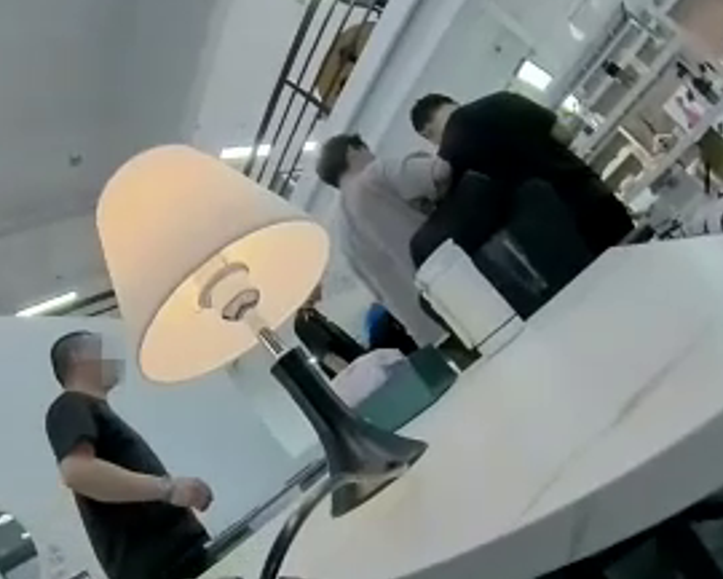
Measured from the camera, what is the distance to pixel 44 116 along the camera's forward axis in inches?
140.33

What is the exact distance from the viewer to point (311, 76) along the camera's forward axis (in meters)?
3.799

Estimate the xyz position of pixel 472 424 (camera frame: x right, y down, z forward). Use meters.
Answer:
(0.079, 0.090, 0.271)

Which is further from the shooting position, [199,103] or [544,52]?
[199,103]

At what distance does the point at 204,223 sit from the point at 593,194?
53.69 inches

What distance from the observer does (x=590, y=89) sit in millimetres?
2641

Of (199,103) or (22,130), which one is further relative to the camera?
(199,103)

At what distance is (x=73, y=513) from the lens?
142.9 centimetres

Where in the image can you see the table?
(670, 392)

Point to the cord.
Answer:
(266, 574)

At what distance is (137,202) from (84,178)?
17.823 feet

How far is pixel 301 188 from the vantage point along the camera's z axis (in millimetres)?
3951

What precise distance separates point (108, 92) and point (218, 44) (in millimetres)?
1359

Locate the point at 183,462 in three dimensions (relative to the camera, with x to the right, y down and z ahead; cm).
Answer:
(-96.9, 94.0, 194.3)

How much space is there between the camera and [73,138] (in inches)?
157.03

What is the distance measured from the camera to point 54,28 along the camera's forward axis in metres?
3.067

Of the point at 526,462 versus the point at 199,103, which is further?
the point at 199,103

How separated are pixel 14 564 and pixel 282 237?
2064mm

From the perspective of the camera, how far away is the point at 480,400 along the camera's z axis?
341 millimetres
